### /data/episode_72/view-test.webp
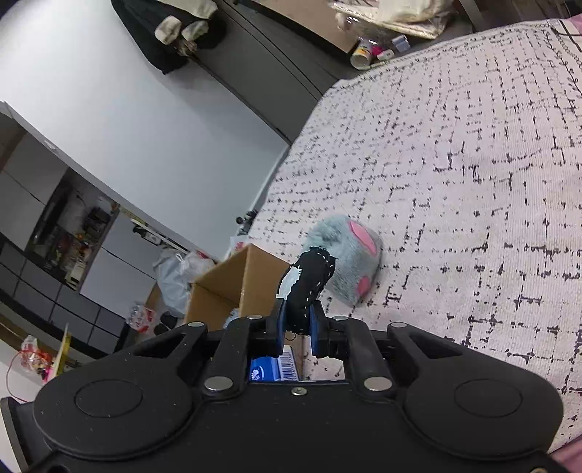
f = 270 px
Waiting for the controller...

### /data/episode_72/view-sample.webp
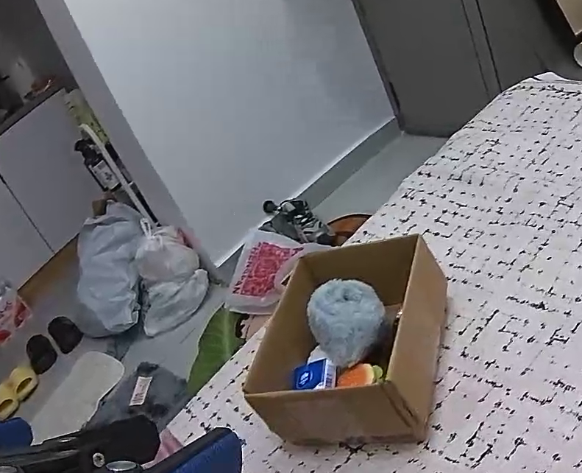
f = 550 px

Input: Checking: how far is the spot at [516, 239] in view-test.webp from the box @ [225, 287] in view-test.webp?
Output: 37.5 centimetres
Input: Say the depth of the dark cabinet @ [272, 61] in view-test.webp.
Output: 115.8 centimetres
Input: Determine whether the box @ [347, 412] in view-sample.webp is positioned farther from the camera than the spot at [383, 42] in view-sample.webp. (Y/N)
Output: N
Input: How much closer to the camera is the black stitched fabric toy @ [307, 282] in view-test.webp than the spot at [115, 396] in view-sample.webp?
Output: 136.2 centimetres
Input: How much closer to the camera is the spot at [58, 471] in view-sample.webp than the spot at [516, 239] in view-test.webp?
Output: 2.8 centimetres
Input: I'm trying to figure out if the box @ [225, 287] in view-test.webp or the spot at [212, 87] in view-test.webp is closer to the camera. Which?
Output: the box @ [225, 287] in view-test.webp
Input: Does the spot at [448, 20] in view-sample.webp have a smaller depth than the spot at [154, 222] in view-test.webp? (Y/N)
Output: N
